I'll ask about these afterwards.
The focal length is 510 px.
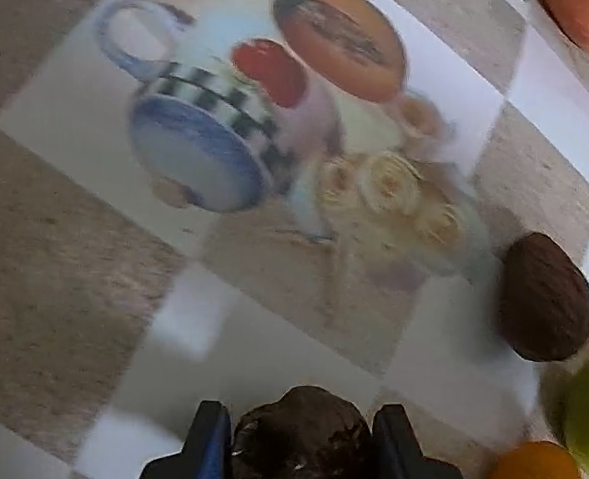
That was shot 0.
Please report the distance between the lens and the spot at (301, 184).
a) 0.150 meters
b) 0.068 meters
a
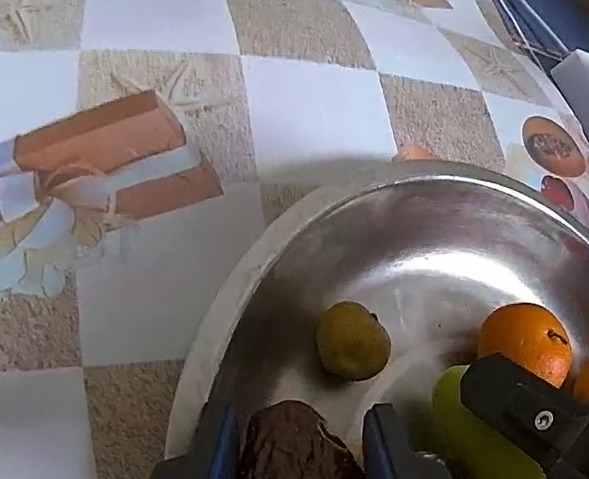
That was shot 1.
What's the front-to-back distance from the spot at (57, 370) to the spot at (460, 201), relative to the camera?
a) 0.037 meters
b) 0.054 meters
b
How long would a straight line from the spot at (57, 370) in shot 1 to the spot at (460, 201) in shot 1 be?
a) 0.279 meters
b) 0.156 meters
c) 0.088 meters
b
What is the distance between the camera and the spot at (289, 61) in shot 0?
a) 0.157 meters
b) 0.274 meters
a
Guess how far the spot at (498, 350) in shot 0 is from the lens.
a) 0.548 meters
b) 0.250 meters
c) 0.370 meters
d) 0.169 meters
d
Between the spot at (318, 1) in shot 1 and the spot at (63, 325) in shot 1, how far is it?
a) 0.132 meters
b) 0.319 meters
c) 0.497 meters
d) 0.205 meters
d
